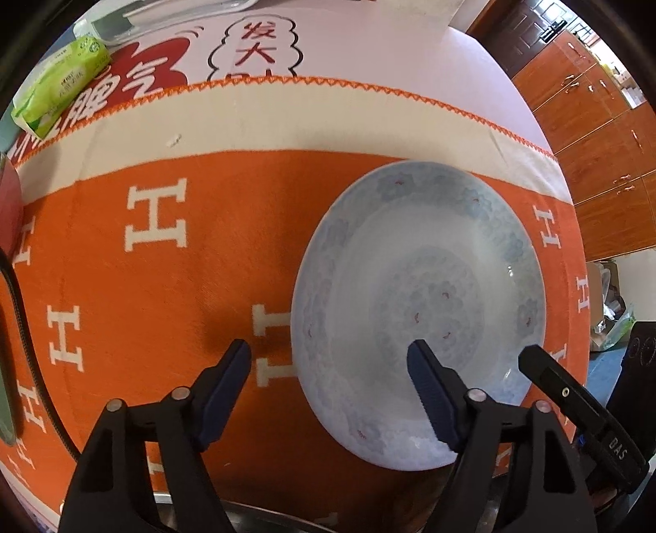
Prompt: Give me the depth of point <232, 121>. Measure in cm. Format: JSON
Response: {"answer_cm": 14.2}

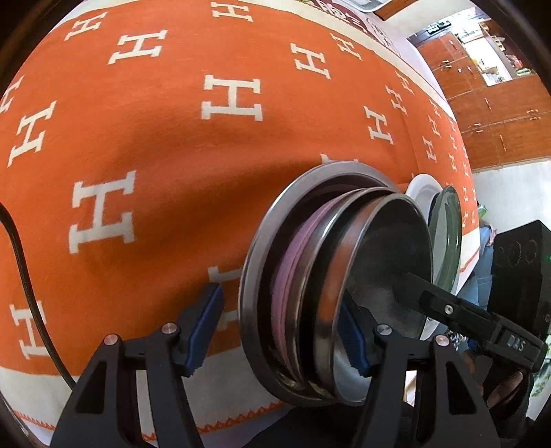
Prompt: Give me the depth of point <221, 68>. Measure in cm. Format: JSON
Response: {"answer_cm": 12.8}

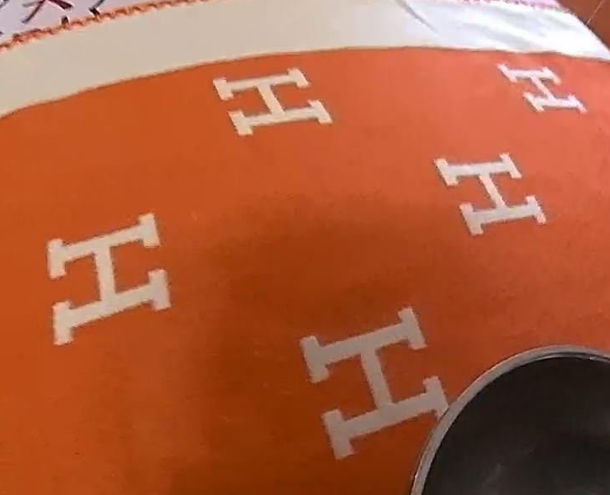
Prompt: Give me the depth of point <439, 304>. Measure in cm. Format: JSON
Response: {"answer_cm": 19.7}

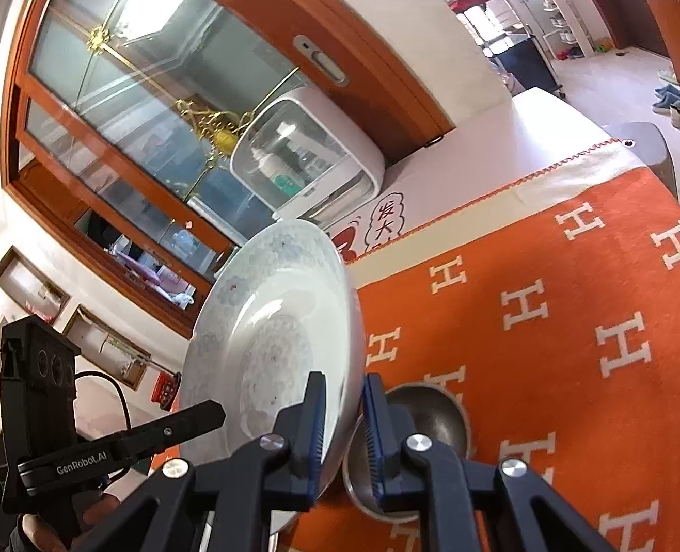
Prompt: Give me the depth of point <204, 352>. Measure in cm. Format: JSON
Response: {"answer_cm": 21.7}

